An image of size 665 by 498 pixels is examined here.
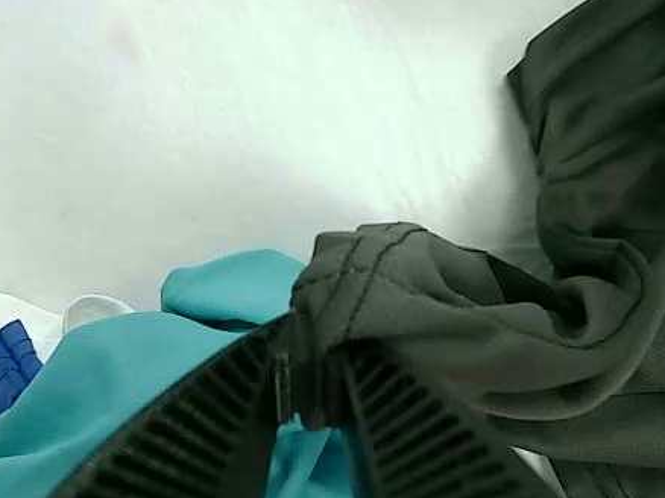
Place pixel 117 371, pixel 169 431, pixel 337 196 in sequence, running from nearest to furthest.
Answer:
pixel 169 431
pixel 117 371
pixel 337 196

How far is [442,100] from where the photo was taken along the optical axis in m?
0.27

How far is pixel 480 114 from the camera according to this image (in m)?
0.26

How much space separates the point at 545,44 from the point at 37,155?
236 millimetres

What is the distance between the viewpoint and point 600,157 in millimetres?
234

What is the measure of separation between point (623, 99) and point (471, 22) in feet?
0.21

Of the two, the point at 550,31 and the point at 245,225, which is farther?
the point at 245,225

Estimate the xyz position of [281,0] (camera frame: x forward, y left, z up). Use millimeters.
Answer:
(284, 21, 103)

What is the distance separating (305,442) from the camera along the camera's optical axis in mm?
238

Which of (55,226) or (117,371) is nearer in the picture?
(117,371)

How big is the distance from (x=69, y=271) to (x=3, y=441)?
0.317 ft

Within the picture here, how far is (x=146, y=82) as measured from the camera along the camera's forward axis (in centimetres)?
30.9

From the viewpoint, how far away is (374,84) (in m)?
0.27

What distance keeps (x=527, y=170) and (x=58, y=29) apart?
0.734 ft

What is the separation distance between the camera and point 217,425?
3.98 inches

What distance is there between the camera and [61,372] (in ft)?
0.79

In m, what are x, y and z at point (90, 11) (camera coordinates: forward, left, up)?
(0.316, 0.111, 0.109)

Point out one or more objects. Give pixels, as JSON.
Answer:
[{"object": "black shirt", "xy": [395, 274]}, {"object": "teal shirt", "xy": [91, 406]}]
